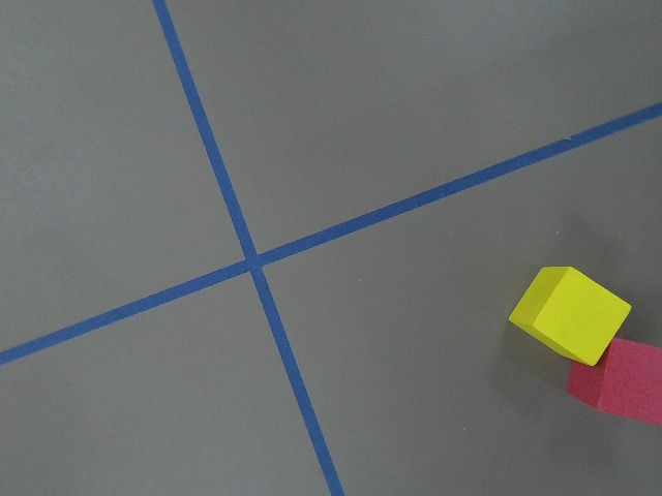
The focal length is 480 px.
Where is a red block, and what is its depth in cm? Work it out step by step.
Location: (624, 384)
Opposite edges: (612, 412), (629, 341)
Size in pixels = sqrt((629 - 612)^2 + (412 - 341)^2) = 73 px
Real size ≈ 4.8 cm
Depth = focal length * real size / size in pixels = 480 * 4.8 / 73 = 31.6 cm
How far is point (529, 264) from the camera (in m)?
0.373
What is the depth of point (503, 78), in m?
0.381
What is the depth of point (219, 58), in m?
0.391
